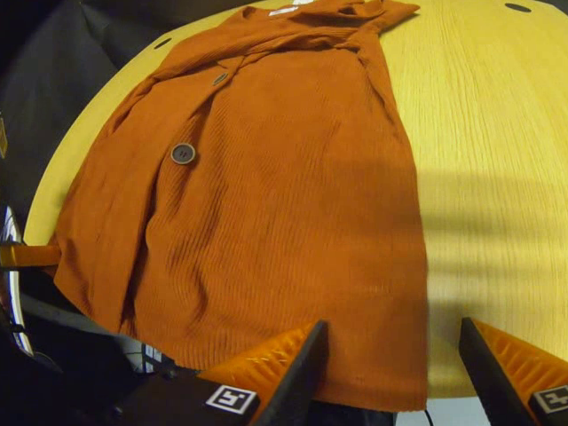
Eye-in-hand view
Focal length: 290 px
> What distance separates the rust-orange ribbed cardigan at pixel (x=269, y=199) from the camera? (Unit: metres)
About 0.192 metres.
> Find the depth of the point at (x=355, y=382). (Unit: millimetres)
The camera is 121 millimetres from the point at (x=355, y=382).
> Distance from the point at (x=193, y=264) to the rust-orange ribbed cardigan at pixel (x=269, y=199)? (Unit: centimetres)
Somewhere around 7.2 centimetres.
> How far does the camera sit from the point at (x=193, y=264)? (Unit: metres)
It's 0.184 metres away.
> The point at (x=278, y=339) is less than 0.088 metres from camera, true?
no
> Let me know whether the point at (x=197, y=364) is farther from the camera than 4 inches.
yes
